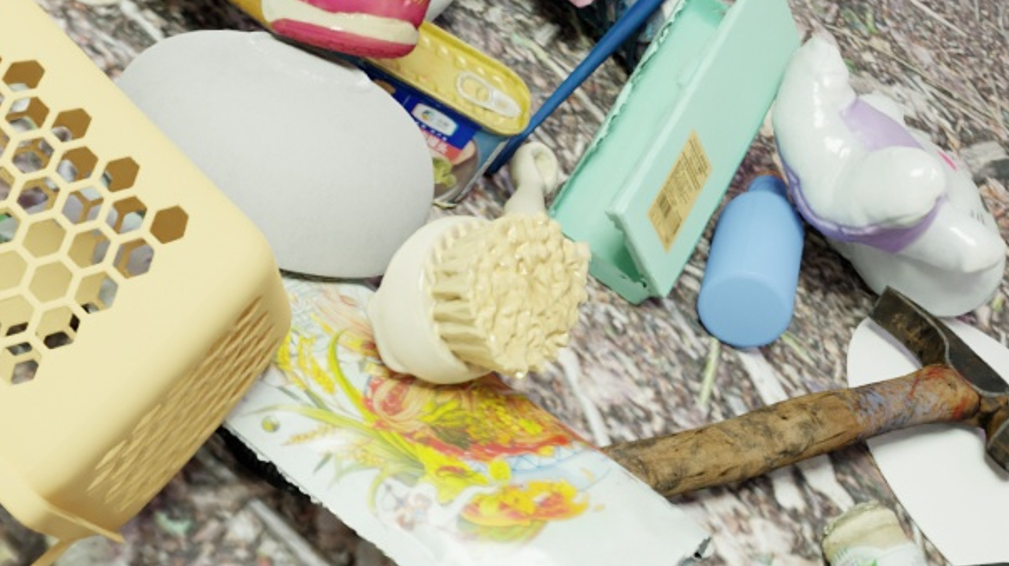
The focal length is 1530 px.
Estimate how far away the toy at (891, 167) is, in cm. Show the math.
Edge pixels: (778, 89), (990, 299)
Actual size across the view ≈ 16.6 cm
Size in pixels = √((990 - 778)² + (299 - 89)²) = 298 px
Distance = focal length · actual size / size in pixels = 1530 · 16.6 / 298 = 85.2 cm
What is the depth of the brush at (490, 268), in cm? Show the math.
Edge pixels: (370, 326), (559, 173)
Actual size across the view ≈ 10.2 cm
Size in pixels = √((559 - 370)² + (326 - 173)²) = 243 px
Distance = focal length · actual size / size in pixels = 1530 · 10.2 / 243 = 64.2 cm
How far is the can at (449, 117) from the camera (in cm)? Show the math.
Edge pixels: (420, 28), (493, 161)
Actual size across the view ≈ 7.2 cm
Size in pixels = √((493 - 420)² + (161 - 28)²) = 152 px
Distance = focal length · actual size / size in pixels = 1530 · 7.2 / 152 = 72.5 cm
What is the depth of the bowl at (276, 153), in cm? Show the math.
Edge pixels: (171, 36), (382, 273)
Actual size across the view ≈ 12.7 cm
Size in pixels = √((382 - 171)² + (273 - 36)²) = 317 px
Distance = focal length · actual size / size in pixels = 1530 · 12.7 / 317 = 61.3 cm
